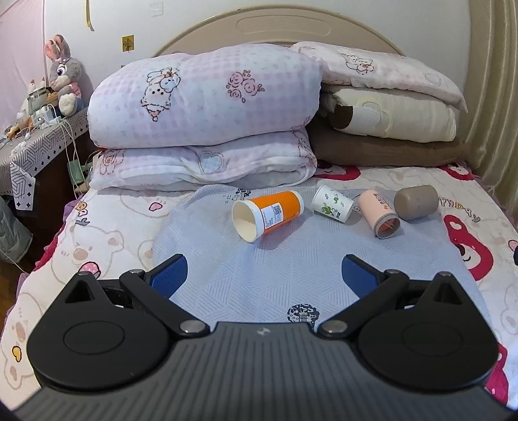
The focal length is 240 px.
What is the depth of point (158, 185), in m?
0.606
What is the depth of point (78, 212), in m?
0.535
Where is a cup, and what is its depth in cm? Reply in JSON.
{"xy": [254, 217], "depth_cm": 41.6}
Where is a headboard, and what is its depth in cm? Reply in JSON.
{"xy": [285, 25], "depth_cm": 81.5}
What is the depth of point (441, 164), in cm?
70.0
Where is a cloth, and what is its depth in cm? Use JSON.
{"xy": [232, 92], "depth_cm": 49.4}
